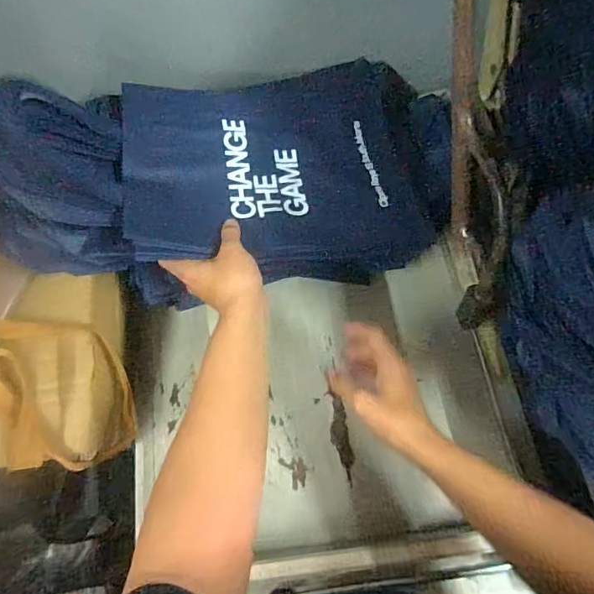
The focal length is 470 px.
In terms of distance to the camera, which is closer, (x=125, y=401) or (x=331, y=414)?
(x=125, y=401)

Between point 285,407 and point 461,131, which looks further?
point 285,407

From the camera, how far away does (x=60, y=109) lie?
482 mm

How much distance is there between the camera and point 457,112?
454 millimetres

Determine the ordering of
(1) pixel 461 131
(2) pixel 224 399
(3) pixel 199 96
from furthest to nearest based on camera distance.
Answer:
(3) pixel 199 96
(1) pixel 461 131
(2) pixel 224 399

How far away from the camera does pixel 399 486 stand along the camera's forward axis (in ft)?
2.00

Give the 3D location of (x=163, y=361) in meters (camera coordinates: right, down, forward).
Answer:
(-0.182, 0.085, 0.641)

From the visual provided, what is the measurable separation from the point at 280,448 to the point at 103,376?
236 mm

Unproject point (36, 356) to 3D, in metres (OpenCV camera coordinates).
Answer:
(-0.287, 0.064, 0.514)

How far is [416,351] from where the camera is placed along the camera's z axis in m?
0.67

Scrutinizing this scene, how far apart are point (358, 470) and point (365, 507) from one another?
4.0 cm

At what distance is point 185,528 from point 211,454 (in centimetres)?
5.4

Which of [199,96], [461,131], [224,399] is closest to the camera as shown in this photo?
[224,399]

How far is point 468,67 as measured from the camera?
16.55 inches

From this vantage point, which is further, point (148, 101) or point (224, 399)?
point (148, 101)

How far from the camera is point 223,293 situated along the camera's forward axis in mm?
456

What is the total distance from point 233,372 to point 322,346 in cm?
25.8

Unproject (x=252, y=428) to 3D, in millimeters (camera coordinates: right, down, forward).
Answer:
(-39, 108, 407)

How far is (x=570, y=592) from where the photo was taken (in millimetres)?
374

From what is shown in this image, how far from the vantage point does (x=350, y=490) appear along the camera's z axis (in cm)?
60.6

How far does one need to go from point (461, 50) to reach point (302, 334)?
396mm

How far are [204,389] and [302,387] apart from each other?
9.89 inches

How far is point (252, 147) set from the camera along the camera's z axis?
58.2cm
